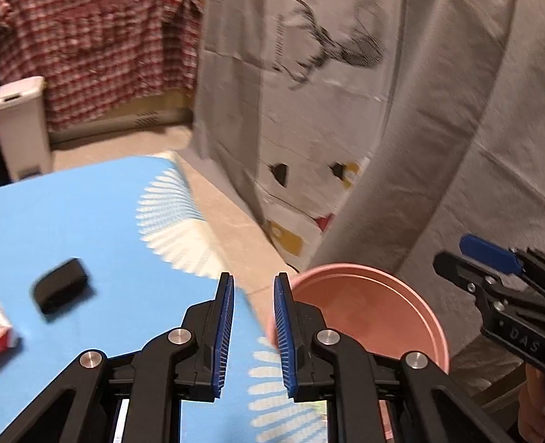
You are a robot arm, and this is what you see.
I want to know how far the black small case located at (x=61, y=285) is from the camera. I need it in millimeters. 218 mm
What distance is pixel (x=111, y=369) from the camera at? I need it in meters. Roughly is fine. 0.07 m
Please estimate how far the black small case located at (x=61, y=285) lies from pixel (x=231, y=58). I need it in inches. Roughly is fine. 30 in
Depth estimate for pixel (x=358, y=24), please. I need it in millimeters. 379 mm
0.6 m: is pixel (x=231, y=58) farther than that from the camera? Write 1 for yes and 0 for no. 1
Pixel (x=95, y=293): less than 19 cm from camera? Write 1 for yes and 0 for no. 0
